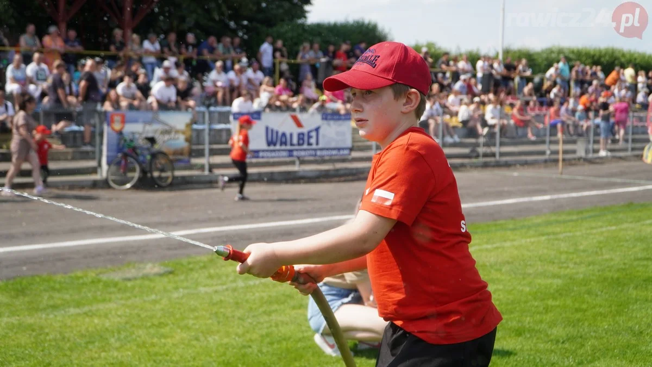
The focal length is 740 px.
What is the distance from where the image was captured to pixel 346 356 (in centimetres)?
328

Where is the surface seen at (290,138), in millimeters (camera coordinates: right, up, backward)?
(-915, 1177, -19422)

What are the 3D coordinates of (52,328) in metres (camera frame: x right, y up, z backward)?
(-2.20, -1.16, -6.00)

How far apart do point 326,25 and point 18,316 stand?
29513 mm

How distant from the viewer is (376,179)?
266cm

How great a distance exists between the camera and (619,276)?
7.28 m

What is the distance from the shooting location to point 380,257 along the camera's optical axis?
2.80 metres

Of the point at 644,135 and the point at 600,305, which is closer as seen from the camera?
the point at 600,305

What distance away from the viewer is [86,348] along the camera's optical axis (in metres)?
5.51

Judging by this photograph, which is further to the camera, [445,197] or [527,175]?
[527,175]

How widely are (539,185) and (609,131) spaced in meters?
10.9

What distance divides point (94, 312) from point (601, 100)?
26.8 metres

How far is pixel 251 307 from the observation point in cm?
664

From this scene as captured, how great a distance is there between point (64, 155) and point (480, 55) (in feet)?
74.2

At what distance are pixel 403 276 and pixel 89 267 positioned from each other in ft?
21.5

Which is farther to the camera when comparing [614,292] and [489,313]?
[614,292]

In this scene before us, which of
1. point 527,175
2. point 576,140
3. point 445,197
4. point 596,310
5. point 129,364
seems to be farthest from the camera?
point 576,140

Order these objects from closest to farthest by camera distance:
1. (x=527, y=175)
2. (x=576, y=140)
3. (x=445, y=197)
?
(x=445, y=197) < (x=527, y=175) < (x=576, y=140)

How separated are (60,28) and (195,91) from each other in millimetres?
4158

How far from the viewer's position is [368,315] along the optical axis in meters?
5.04

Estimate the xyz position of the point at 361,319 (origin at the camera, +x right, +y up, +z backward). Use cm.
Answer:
(24, -92, -507)

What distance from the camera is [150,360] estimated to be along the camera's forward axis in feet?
17.2

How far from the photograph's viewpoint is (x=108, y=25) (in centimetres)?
2162
